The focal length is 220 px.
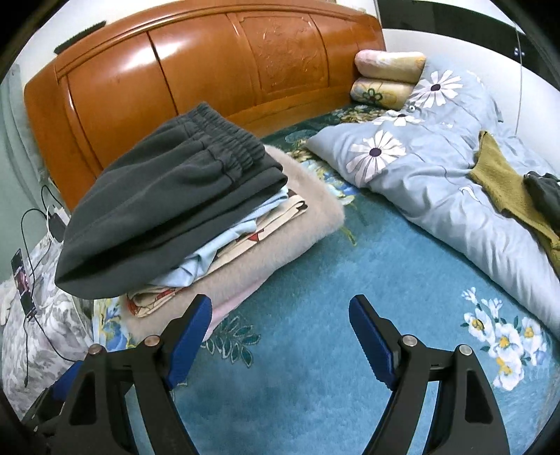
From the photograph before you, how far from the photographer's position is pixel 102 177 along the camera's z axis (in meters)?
0.183

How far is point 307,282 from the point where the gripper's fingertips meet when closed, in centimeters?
18.4

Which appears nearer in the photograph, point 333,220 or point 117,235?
point 117,235

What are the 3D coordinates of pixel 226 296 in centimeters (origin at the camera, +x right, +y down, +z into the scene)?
(-6.1, 6.4, 23.9)

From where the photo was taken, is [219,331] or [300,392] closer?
[300,392]

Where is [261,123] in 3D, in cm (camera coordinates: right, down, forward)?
(-6.6, -42.6, 69.5)

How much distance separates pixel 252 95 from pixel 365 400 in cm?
82.5

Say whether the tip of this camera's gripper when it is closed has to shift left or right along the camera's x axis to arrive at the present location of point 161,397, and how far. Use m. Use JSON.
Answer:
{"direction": "left", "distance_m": 0.037}

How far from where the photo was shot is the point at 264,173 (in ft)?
0.717

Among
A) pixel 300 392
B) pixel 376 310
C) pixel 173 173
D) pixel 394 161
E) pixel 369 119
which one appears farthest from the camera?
pixel 369 119

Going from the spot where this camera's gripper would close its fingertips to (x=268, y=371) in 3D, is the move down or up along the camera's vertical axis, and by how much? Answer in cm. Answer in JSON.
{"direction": "down", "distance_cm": 12.0}

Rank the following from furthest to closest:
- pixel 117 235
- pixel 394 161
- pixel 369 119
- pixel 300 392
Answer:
pixel 369 119 > pixel 394 161 > pixel 300 392 > pixel 117 235

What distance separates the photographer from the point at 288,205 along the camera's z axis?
259mm

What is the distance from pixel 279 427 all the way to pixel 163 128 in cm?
38.1

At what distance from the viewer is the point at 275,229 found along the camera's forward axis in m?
0.249

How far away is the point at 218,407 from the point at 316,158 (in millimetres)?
572

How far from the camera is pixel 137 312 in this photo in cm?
19.3

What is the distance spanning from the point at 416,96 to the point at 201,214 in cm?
83.5

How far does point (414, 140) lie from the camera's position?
15.31 inches

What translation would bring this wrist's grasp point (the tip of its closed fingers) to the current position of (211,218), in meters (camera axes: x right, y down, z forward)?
(-0.068, -0.059, 0.074)

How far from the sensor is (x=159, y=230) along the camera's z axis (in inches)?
7.01

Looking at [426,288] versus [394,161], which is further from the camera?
[394,161]

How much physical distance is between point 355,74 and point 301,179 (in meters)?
0.971

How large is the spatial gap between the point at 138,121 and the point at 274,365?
0.662 meters

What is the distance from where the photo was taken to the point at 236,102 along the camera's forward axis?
59.3 cm

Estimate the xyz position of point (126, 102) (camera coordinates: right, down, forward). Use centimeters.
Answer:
(-42.2, -38.5, 38.7)

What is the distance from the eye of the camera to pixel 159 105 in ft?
1.489
